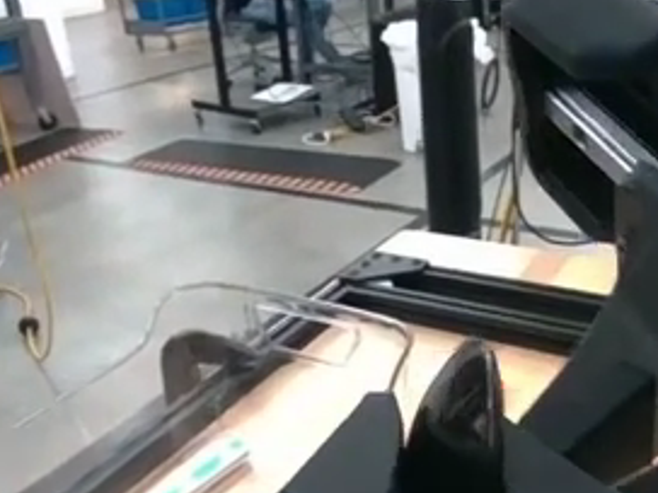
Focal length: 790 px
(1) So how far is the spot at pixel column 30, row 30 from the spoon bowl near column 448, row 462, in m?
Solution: 5.192 metres
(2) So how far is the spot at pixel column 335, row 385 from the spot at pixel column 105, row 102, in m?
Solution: 5.188 metres
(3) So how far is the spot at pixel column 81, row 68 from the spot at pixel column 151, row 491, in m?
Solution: 5.516 metres
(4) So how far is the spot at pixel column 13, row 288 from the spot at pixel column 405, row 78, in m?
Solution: 1.960 metres
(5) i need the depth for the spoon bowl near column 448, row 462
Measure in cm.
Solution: 8.7 centimetres
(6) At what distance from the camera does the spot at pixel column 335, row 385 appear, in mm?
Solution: 564 millimetres
